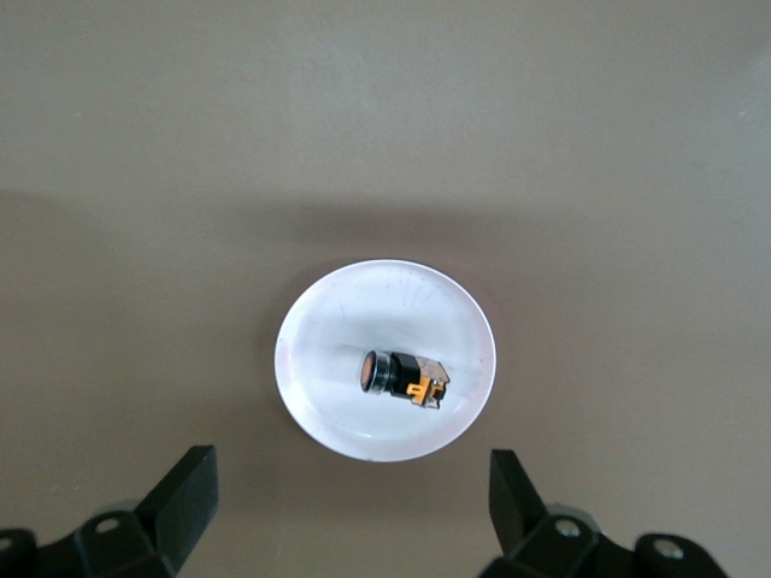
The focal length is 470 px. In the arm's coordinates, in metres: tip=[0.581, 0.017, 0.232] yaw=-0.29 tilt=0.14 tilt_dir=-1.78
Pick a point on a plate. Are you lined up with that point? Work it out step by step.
Plate: pixel (383, 304)
Spot straight below the gripper: (369, 293)
Offset right in the picture ≈ 0.012 m
Offset up in the picture ≈ -0.009 m
Picture right, in the arm's axes = (cos(yaw), sin(yaw)) = (cos(-0.29), sin(-0.29)) = (0.958, -0.286)
Picture up, in the arm's axes = (-sin(yaw), cos(yaw)) = (0.286, 0.958)
Move = offset right × picture right + offset up × picture up = 0.012 × (0.958, -0.286) + (-0.009) × (0.286, 0.958) = (0.009, -0.012) m
New position = tip + move = (0.581, 0.017) + (0.009, -0.012) = (0.590, 0.005) m
Length of the move = √(0.009² + (-0.012)²) = 0.015 m
Lined up (within 0.02 m)? 0.015 < 0.02, so yes
